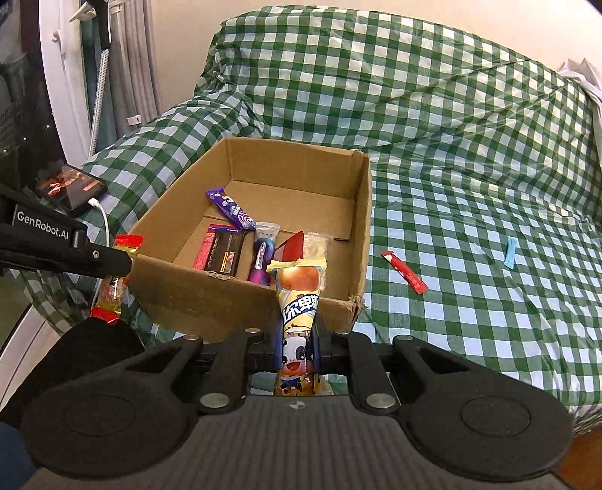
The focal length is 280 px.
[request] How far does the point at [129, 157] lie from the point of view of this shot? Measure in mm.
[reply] 393 mm
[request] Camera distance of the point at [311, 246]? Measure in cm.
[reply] 40.0 cm
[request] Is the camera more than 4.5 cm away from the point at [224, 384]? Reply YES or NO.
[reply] YES
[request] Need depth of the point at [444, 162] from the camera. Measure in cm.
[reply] 65.9 cm
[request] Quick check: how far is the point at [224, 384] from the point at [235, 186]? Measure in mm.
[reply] 533 mm
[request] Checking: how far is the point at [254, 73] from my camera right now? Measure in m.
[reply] 0.658 m
